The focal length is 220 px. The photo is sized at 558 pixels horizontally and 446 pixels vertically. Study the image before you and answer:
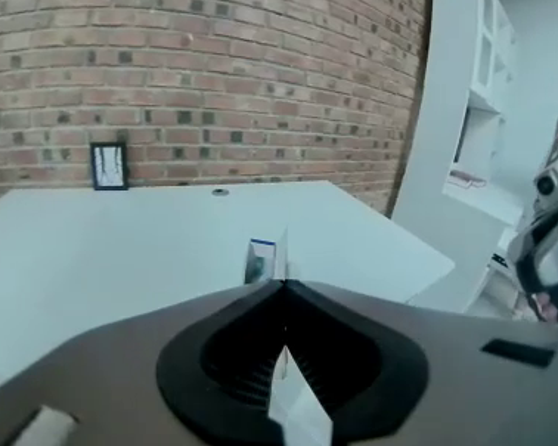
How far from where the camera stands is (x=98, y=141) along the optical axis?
0.547 meters

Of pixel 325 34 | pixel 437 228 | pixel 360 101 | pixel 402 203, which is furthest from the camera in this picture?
pixel 402 203

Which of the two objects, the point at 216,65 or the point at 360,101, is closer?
the point at 216,65

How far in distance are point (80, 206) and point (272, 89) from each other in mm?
720

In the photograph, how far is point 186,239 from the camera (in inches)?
19.33

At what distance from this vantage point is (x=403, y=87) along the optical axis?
931mm

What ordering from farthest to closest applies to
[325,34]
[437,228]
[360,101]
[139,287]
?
[437,228] → [360,101] → [325,34] → [139,287]

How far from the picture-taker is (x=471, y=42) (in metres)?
0.603

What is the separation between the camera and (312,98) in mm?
767

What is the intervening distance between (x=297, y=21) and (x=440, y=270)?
0.900 metres

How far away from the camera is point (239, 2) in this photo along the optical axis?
1.577 ft

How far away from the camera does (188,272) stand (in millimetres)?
410

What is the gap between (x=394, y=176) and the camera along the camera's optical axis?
1.230 meters

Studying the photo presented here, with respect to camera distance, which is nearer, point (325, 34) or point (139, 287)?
point (139, 287)

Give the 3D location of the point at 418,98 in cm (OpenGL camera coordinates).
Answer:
(81.1, 68.0, -101.1)

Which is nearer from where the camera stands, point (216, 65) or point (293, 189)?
point (216, 65)

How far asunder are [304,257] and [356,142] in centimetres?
72.6

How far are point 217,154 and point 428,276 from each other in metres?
0.723

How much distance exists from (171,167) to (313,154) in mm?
566

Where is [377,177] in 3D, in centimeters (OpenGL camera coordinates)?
(54.9, 23.6, -116.0)

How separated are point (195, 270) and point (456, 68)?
1322mm

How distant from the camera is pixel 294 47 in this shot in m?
0.632

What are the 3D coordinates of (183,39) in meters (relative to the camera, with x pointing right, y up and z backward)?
(-0.295, 0.536, -0.490)
